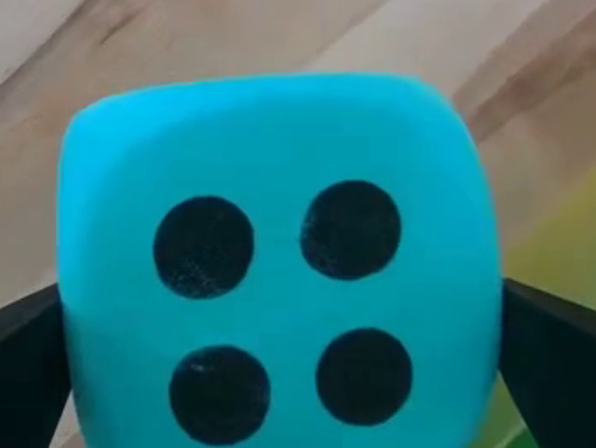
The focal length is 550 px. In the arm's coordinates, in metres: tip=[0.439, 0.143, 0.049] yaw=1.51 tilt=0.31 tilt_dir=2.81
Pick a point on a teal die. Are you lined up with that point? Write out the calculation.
Teal die: pixel (275, 287)
Where the gripper would land: (289, 298)
Offset right in the image ≈ -0.004 m
Offset up in the image ≈ 0.006 m
Image right, in the arm's axes = (cos(yaw), sin(yaw)) = (cos(1.51), sin(1.51)) = (0.061, 0.998)
Image up, in the arm's axes = (-sin(yaw), cos(yaw)) = (-0.998, 0.061)
Move = offset right * image right + offset up * image up = -0.004 * (0.061, 0.998) + 0.006 * (-0.998, 0.061) = (-0.006, -0.004) m
New position = tip + move = (0.439, 0.143) + (-0.006, -0.004) = (0.433, 0.139) m
Length of the move = sqrt((-0.006)^2 + (-0.004)^2) = 0.007 m
Lined up (within 0.02 m)? 0.007 < 0.02, so yes
